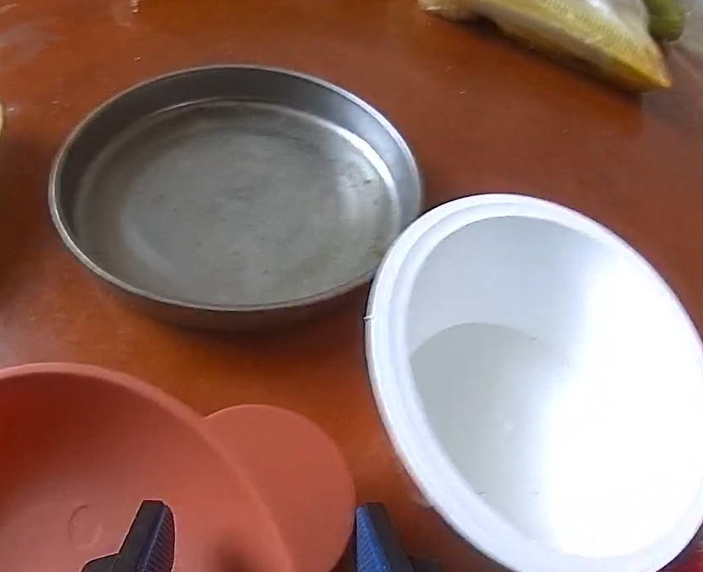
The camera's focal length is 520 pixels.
In this image, the depth of the spot at (205,510) is roughly 4.4 inches.
The distance from the camera to the spot at (405,340) is 4.5 inches.
The spot at (205,510) and the spot at (221,553) sit about 0.5 inches from each other.
The straight-line distance between the spot at (674,537) and the spot at (297,77) is 8.7 inches.
